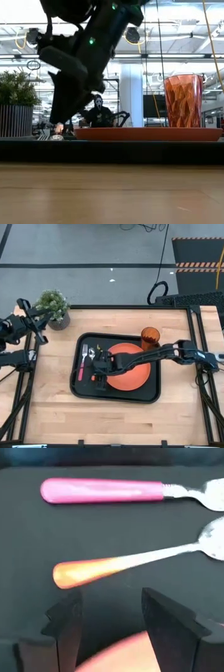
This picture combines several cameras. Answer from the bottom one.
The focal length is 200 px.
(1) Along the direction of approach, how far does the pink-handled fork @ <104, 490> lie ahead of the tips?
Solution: Close to 7.0 cm.
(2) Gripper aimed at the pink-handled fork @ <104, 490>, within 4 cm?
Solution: No.
